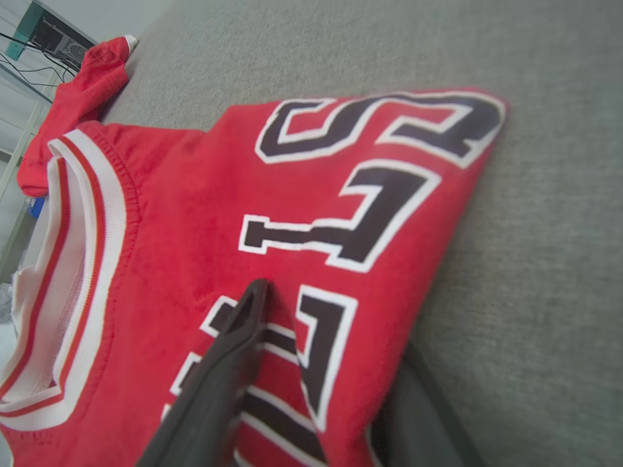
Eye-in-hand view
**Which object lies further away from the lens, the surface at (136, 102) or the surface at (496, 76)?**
The surface at (136, 102).

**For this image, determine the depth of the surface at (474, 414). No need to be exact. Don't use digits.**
Sixty millimetres.

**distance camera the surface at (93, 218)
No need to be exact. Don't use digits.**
One hundred thirty-eight millimetres.

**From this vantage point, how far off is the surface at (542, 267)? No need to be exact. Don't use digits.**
Sixty millimetres.

